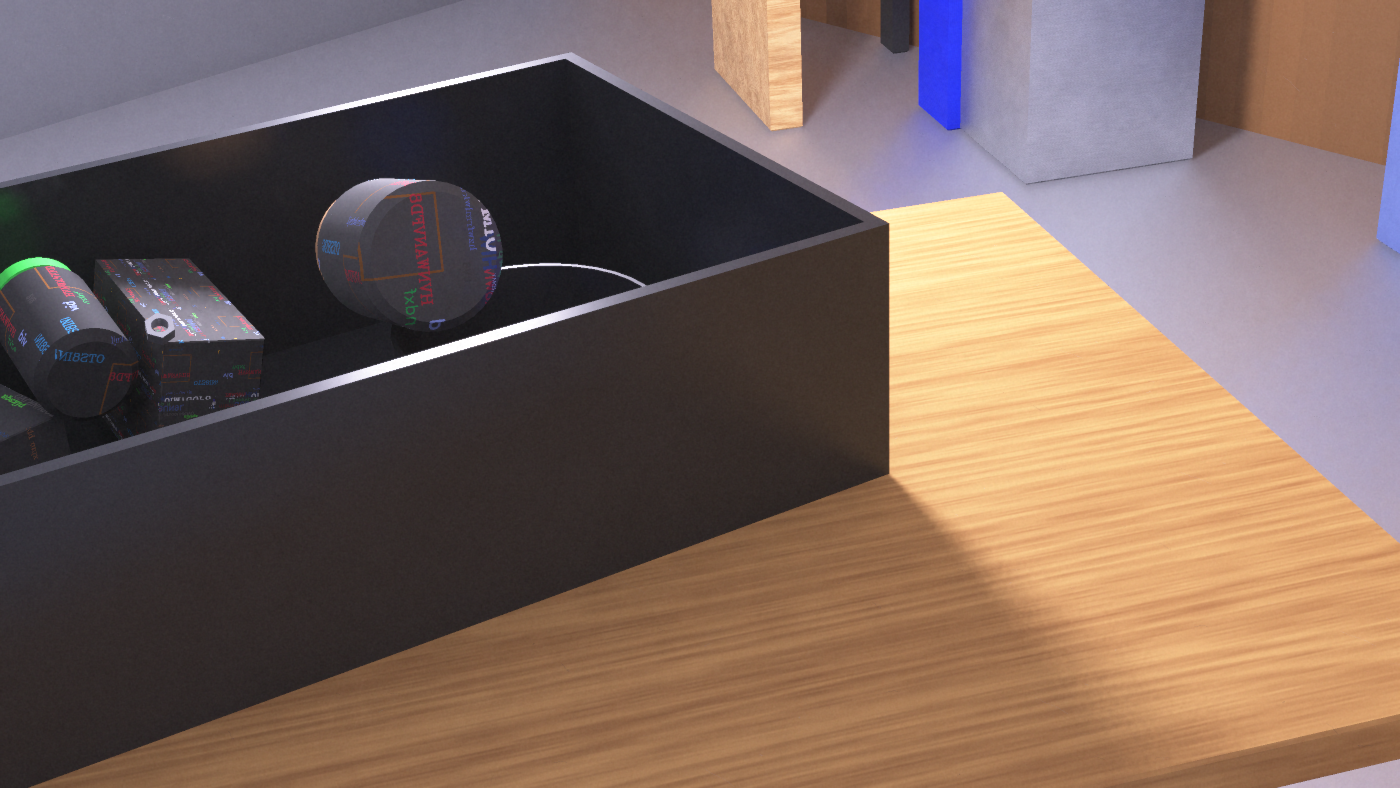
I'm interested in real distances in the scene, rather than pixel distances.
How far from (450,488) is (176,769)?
201 mm

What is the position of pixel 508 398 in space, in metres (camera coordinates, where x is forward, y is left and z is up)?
(1.041, 0.103, -0.002)

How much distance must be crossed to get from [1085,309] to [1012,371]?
0.11 metres

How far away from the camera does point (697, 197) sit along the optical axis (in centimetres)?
130.9

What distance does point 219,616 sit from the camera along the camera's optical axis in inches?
39.35

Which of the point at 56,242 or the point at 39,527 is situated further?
the point at 56,242

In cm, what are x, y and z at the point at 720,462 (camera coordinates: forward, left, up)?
(113.7, -1.2, -4.0)

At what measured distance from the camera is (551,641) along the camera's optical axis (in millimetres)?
1071

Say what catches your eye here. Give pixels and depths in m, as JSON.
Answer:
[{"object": "jar", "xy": [64, 341], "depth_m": 1.138}]

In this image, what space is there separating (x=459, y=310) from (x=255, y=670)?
0.24 meters

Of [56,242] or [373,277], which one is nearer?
[373,277]

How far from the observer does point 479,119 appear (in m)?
1.41

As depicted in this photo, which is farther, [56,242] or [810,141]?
[810,141]

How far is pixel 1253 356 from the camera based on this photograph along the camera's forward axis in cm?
267.9

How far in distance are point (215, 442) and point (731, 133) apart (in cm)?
263.8

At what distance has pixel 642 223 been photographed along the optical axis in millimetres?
1393

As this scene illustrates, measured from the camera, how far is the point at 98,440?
50.87 inches

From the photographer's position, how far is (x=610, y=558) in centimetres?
112.2
